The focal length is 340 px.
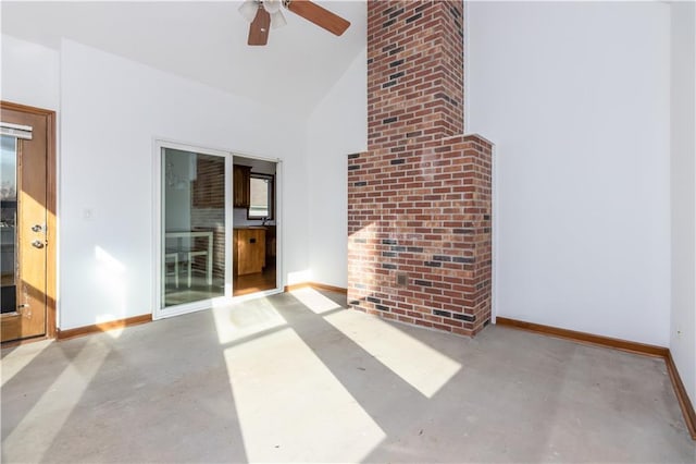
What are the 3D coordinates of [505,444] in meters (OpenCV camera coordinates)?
(0.78, 1.06, 1.68)

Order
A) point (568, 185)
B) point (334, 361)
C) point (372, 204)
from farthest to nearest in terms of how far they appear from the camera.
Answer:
point (372, 204) > point (568, 185) > point (334, 361)

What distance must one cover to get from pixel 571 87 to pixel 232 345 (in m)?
3.86

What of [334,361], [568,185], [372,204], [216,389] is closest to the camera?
[216,389]

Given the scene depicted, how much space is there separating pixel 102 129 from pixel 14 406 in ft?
7.98

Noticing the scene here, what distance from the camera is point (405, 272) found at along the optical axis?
141 inches

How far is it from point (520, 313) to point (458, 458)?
7.35 ft

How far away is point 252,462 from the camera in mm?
1562

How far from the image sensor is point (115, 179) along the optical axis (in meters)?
3.36

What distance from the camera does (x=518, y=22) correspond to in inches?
135

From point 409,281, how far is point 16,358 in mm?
3421

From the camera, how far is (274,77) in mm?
4355

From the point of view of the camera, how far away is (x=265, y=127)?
472cm

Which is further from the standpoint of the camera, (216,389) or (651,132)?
(651,132)

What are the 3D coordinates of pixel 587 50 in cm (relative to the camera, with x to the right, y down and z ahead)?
(216, -163, 304)

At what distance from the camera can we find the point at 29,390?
7.14 feet

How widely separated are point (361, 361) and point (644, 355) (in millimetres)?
2327

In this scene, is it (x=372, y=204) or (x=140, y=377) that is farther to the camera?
(x=372, y=204)

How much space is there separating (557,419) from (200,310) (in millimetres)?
3637

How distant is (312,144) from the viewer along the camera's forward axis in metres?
5.31

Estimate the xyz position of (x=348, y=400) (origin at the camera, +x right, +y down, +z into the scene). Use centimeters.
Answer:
(0, 103, 207)

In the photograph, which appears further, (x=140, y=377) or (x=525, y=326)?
(x=525, y=326)

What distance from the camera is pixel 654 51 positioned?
275 centimetres
